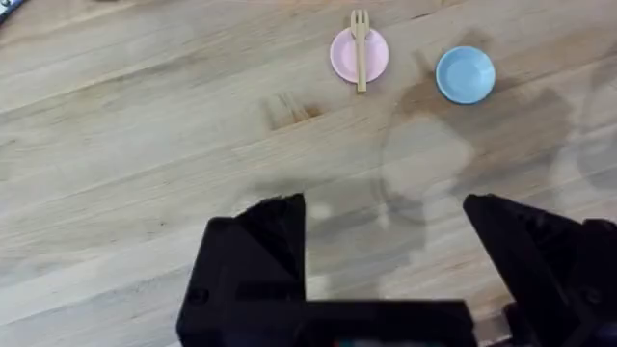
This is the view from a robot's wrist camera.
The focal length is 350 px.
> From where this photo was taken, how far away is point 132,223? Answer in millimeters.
I'd estimate 471 millimeters.
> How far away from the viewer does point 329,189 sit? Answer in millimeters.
474 millimeters from the camera.
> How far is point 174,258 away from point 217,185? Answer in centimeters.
Straight line: 11.2 centimeters.
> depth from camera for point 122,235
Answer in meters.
That's 0.469 meters.
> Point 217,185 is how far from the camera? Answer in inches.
About 18.7 inches.
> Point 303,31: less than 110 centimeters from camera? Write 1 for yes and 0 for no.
1
